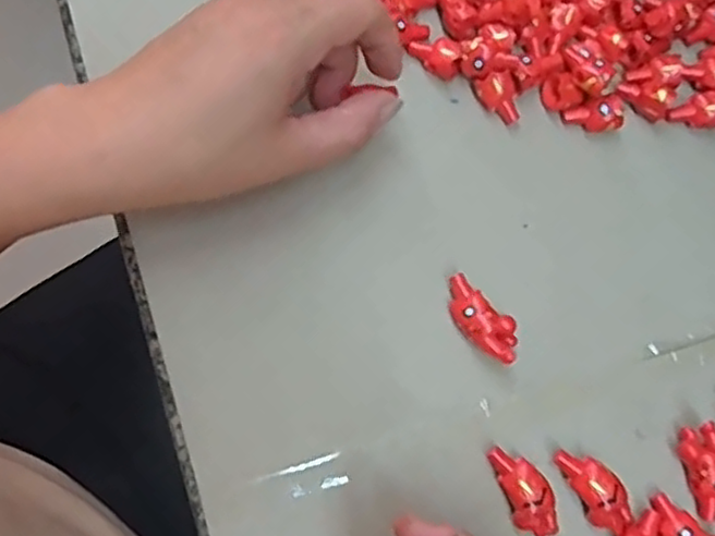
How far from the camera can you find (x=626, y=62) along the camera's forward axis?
1.183ft

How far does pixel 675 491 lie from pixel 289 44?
0.247 m

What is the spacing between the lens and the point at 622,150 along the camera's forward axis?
1.165 ft

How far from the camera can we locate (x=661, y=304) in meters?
0.340

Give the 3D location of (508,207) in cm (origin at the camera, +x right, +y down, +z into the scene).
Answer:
(7.0, -2.8, 34.5)

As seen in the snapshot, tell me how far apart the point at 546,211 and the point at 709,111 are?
9.2 cm

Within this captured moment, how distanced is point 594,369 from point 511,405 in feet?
0.137

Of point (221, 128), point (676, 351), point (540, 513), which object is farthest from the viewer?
point (676, 351)

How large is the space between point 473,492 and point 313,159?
6.10 inches

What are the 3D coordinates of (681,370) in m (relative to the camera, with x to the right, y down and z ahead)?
(0.145, 0.046, 0.334)

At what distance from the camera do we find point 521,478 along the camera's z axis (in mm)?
305

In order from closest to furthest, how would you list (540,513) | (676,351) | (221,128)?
(221,128), (540,513), (676,351)

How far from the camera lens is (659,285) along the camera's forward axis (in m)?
0.342

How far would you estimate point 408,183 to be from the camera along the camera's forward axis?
1.117 feet

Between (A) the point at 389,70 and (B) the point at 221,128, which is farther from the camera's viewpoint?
(A) the point at 389,70

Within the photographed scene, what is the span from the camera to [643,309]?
339mm

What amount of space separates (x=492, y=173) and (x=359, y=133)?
0.076 m

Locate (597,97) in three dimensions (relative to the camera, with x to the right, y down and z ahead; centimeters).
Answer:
(11.2, -7.9, 34.6)

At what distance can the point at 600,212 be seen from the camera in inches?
13.71

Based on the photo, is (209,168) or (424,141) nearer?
(209,168)

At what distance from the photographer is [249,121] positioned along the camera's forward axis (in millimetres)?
265

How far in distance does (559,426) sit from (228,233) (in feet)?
0.556

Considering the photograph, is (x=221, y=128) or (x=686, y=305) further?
(x=686, y=305)
